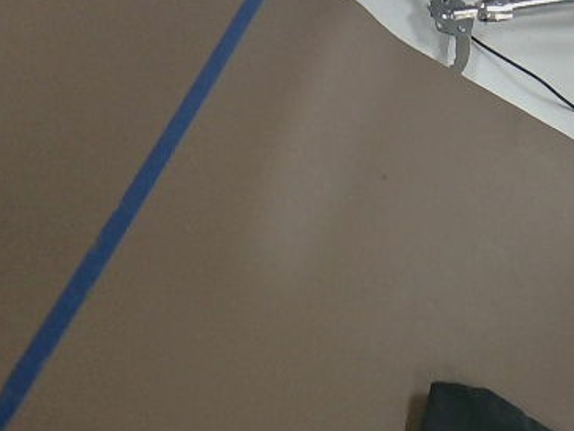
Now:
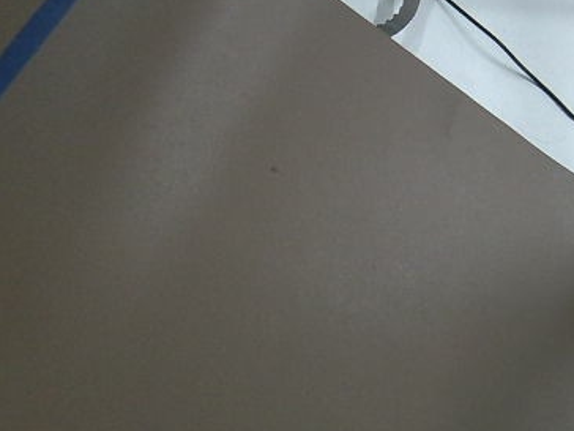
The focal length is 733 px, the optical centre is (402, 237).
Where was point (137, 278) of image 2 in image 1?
[298, 262]
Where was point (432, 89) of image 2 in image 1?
[497, 109]
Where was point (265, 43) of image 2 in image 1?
[364, 84]
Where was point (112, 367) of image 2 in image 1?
[289, 327]
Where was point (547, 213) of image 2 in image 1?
out of view
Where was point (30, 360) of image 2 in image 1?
[232, 323]
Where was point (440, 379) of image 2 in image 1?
[540, 334]
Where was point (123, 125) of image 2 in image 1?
[272, 151]
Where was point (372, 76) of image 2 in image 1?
[449, 103]
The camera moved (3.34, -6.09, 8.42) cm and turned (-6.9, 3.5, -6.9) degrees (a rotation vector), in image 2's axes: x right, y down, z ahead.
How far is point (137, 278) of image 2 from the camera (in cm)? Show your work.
Match in image 1: (298, 262)
Lens distortion: small
Without the rotation = (298, 262) rotated by (6.9, -3.5, 6.9) degrees = (254, 158)
Shift in y = 158 - 278 = -120 px
Pixels from centre = 158 - 237 = -79 px
Depth = (focal length × move down - pixels from centre × move ahead) / shift = (733 × (-6.09) - (-79) × 8.42) / (-120) = (-4463.97 - (-665.18)) / (-120) = -3798.79 / (-120) = 31.7 cm
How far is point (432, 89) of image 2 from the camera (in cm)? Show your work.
Match in image 1: (497, 109)
Lens distortion: small
Without the rotation = (497, 109) rotated by (6.9, -3.5, 6.9) degrees = (474, 27)
Shift in y = 27 - 89 = -62 px
Pixels from centre = 27 - 237 = -210 px
Depth = (focal length × move down - pixels from centre × move ahead) / shift = (733 × (-6.09) - (-210) × 8.42) / (-62) = (-4463.97 - (-1768.2)) / (-62) = -2695.77 / (-62) = 43.5 cm
